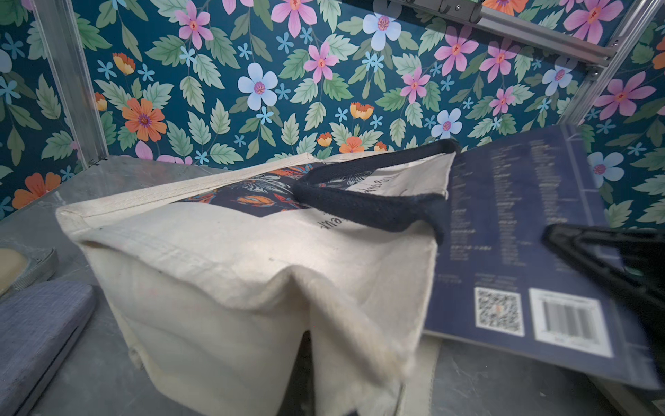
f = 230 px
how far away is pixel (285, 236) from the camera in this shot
About 126 millimetres.
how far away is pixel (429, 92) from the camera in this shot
About 576 millimetres.
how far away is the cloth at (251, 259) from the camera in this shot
About 104 millimetres.
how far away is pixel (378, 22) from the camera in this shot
About 493 millimetres.
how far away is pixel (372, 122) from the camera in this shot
About 590 millimetres.
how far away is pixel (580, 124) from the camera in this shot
About 622 millimetres.
